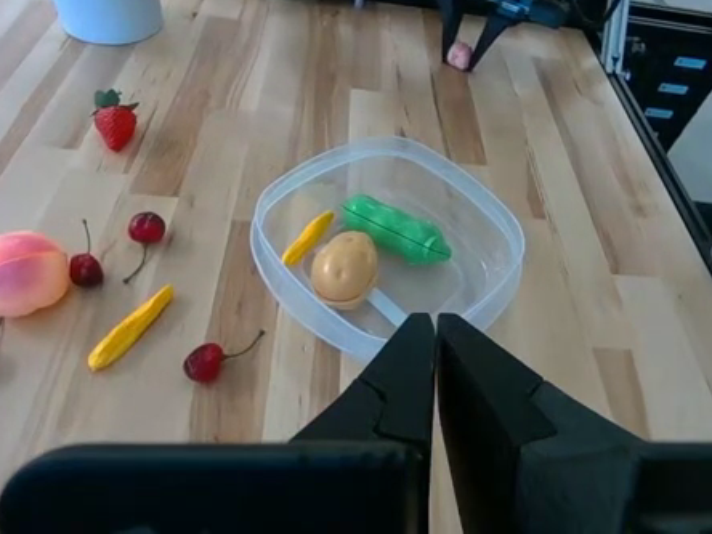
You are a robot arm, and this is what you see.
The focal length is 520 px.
1. The tan potato at x=345, y=267 is on the left or the right of the end effector?
left
2. With 10 centimetres more along my pointing direction, would I still be short of the tan potato at x=345, y=267?
yes
